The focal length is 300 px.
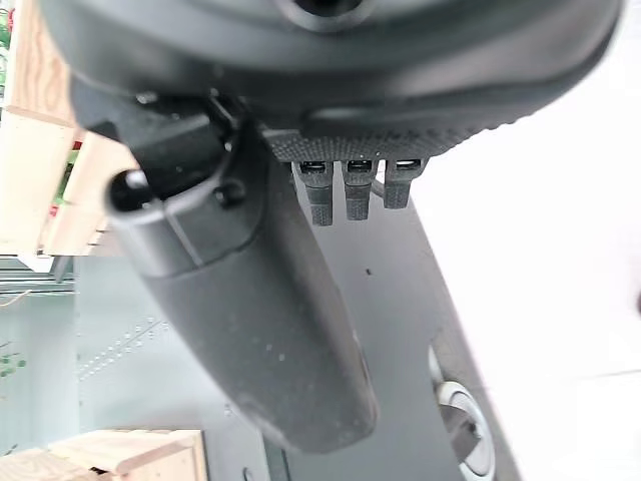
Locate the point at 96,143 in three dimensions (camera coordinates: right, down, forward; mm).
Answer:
(-269, -133, 370)

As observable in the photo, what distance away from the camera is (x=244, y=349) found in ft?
0.229

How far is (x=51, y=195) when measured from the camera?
1.253 ft

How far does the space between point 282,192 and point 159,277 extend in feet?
0.099

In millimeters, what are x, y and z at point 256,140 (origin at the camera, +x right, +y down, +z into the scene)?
(-12, -22, 61)

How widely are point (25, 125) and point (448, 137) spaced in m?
0.447

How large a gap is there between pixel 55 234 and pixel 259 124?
56.3 cm

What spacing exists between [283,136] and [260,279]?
3.3 centimetres

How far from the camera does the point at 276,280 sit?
0.212ft

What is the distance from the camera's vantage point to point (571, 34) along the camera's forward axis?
0.143ft

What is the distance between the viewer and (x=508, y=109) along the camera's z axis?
2.08 inches

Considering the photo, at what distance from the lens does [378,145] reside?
73mm

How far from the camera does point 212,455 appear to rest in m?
0.268

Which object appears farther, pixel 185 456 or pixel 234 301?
pixel 185 456

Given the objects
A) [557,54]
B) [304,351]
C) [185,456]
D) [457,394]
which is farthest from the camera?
[457,394]

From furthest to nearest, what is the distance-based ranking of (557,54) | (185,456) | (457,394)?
(457,394)
(185,456)
(557,54)

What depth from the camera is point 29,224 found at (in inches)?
16.74

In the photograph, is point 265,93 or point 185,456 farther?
point 185,456

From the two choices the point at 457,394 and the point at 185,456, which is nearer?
the point at 185,456

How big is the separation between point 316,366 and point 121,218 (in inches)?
2.20

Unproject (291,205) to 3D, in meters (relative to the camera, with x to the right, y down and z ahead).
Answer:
(-0.006, -0.011, 0.070)

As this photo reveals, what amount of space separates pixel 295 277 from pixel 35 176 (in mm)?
434

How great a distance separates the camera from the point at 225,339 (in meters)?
0.068
